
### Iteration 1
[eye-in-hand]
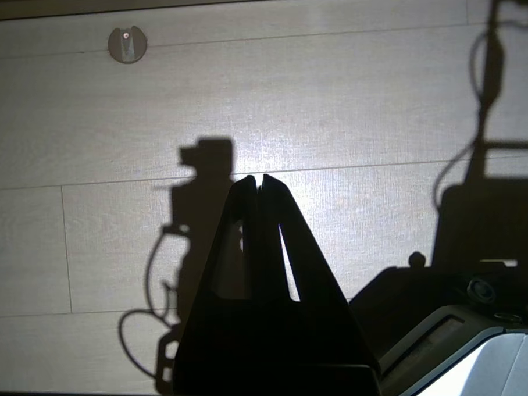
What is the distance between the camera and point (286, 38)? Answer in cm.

56.1 cm

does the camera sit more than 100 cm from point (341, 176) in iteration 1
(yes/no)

no


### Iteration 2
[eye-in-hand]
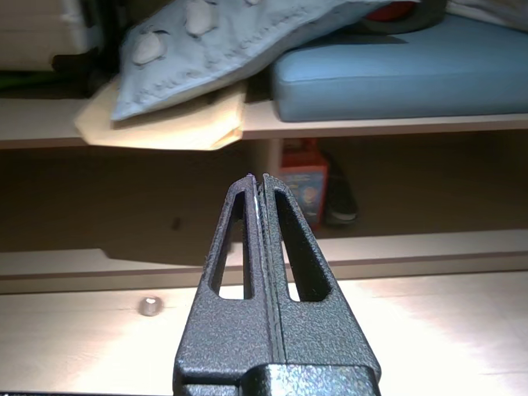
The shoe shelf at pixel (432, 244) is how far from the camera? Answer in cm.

97.0 cm

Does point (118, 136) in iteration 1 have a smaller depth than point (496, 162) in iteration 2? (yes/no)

yes


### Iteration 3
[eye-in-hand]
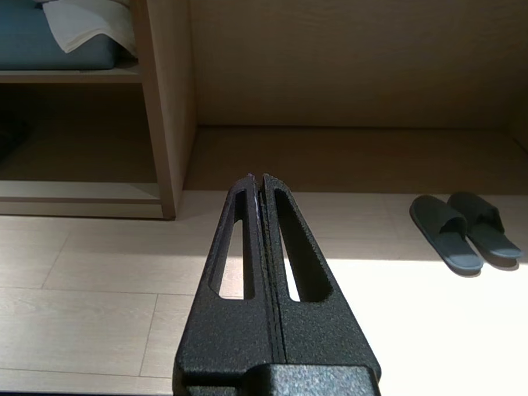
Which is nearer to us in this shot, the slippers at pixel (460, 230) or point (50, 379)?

point (50, 379)

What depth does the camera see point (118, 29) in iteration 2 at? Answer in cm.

79.7 cm

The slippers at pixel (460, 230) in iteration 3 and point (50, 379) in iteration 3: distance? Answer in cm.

103.4 cm

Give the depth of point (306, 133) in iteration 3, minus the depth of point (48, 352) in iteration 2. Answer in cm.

66.0 cm

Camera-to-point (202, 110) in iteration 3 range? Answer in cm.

139.9 cm

